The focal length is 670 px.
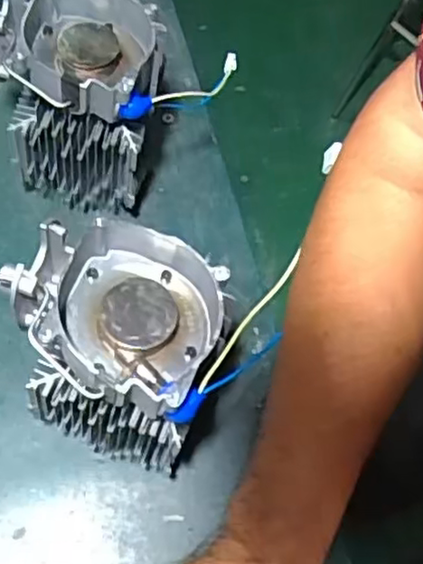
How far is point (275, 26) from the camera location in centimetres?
196.4

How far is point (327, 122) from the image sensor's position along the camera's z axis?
1.70m

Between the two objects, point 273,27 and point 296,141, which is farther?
point 273,27

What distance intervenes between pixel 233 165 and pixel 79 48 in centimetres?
108.0

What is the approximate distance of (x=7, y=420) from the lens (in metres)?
0.59

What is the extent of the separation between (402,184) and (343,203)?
0.098 ft

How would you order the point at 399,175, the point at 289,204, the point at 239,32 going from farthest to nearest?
the point at 239,32
the point at 289,204
the point at 399,175

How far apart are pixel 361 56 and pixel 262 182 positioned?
1.618ft

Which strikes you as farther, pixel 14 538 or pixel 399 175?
pixel 14 538

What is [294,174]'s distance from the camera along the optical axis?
5.373 feet

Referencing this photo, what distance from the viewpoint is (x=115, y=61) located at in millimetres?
538

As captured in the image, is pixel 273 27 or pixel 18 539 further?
pixel 273 27

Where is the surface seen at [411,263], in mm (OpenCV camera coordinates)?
(98, -10, 338)

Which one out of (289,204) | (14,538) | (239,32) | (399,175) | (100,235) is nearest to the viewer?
(399,175)

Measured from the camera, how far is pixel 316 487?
0.35 m

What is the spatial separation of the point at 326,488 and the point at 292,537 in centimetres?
2.9

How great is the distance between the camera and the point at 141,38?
0.60 meters

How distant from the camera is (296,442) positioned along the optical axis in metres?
0.35

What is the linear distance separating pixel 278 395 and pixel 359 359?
4.7 cm

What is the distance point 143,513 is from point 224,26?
61.03 inches

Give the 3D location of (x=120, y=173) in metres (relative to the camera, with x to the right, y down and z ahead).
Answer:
(-0.084, -0.101, 0.607)

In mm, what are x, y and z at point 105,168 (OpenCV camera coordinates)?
(-99, -105, 608)

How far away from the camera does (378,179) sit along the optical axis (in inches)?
13.05
